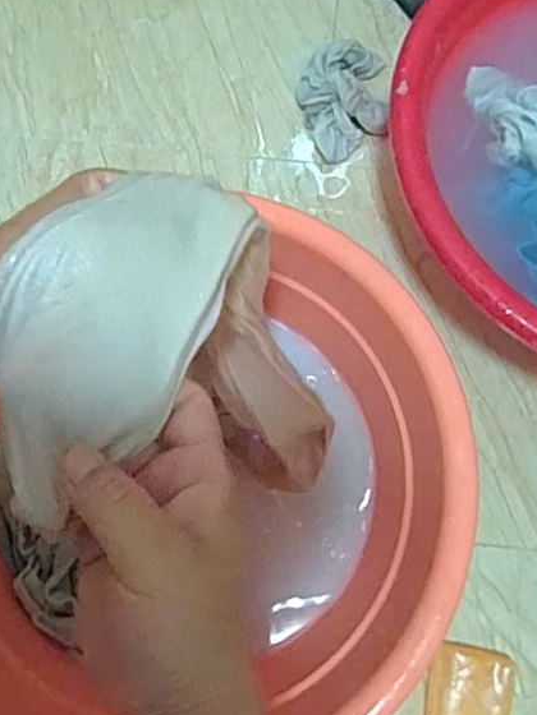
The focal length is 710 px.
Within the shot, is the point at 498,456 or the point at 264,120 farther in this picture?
the point at 264,120

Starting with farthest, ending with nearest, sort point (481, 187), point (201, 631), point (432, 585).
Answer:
1. point (481, 187)
2. point (432, 585)
3. point (201, 631)

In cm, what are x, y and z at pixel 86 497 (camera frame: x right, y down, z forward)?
(-6.7, 5.1, 27.2)

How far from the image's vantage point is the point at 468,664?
0.49 metres

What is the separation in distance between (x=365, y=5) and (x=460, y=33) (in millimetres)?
164

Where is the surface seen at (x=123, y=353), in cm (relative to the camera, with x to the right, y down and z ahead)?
(-5.9, -0.2, 29.6)

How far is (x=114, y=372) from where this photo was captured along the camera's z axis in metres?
0.29

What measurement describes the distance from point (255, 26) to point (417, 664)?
53.4 centimetres

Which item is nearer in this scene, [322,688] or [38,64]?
[322,688]

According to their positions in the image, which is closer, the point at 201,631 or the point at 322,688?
the point at 201,631

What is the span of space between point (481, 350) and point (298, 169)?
0.21m

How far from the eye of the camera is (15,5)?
645 millimetres

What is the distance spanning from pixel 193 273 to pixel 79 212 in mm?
56

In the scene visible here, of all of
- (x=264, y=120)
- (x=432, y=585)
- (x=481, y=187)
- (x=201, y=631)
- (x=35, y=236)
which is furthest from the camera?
(x=264, y=120)

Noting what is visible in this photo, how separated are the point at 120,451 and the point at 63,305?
6.4 centimetres

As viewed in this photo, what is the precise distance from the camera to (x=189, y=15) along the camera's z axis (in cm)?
63.6

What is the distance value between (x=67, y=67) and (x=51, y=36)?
40 millimetres

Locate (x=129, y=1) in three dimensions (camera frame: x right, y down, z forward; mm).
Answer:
(-129, -330, 637)

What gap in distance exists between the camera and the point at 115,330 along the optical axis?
0.30 meters

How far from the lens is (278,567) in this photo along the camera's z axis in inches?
20.70

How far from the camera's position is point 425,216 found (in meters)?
0.46

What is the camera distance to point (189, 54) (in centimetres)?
62.4

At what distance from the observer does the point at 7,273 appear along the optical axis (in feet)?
0.98
